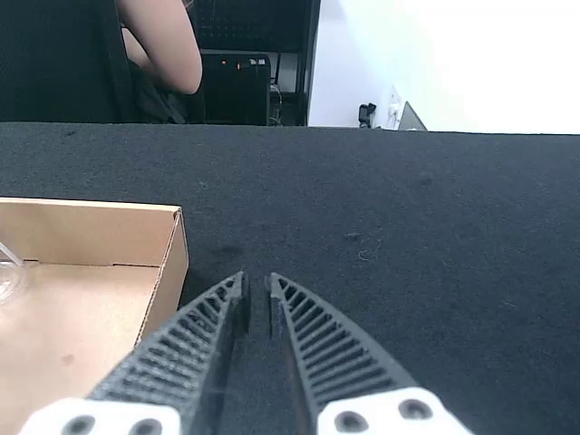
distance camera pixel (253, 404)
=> 20.6 cm
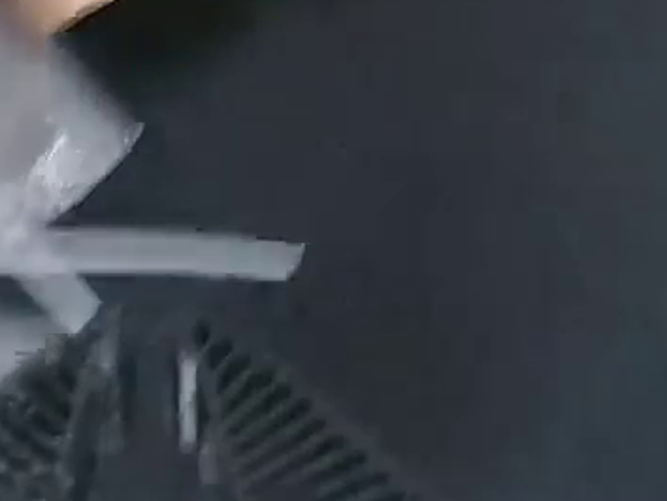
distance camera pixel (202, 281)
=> 23.5 cm
